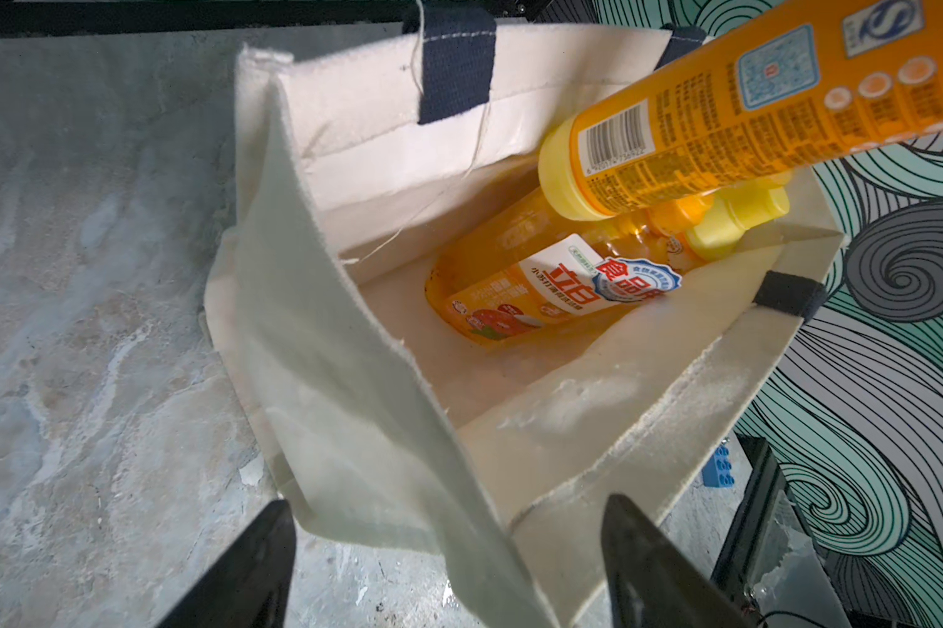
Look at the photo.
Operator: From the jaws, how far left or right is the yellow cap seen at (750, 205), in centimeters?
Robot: Maybe 20.0 centimeters right.
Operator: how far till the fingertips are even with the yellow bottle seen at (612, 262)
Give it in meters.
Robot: 0.164 meters from the fingertips.
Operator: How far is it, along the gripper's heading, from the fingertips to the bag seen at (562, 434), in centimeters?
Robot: 6.7 centimeters more.
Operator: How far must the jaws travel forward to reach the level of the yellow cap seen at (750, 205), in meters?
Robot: 0.203 meters forward.
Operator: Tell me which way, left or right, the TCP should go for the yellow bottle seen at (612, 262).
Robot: Going by the photo, right.
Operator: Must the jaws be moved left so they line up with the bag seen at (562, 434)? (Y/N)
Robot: N.
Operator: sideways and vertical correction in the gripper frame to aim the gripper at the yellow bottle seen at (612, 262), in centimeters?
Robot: The gripper should go 9.8 centimeters right and 2.0 centimeters down.
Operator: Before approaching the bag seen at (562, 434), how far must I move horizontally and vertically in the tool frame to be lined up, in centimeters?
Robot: To center the bag seen at (562, 434) on the tool axis, the gripper moves 4.8 centimeters right and 5.0 centimeters down.
